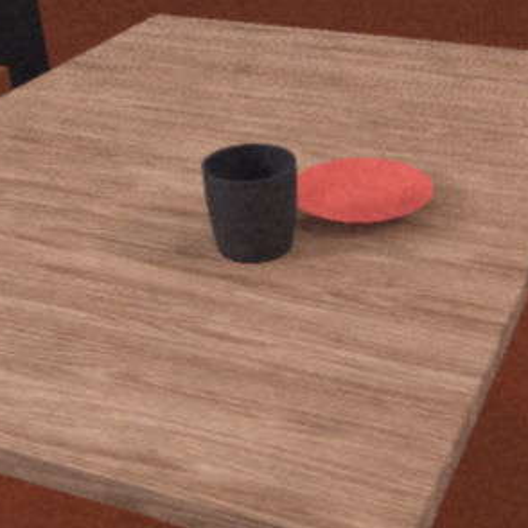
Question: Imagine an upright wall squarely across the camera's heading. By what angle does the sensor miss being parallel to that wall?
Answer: 30°.

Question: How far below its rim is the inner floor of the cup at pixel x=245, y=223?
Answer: 0.081 m.

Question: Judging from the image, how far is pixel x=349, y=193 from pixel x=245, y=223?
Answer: 0.173 m.

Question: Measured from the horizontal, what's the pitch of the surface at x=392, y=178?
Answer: 26°.

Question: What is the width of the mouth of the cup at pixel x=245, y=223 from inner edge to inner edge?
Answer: 0.079 m.

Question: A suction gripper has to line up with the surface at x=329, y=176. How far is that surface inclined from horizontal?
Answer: 27°.

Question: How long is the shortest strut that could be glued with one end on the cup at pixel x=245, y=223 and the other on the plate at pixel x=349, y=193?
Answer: 0.017 m.

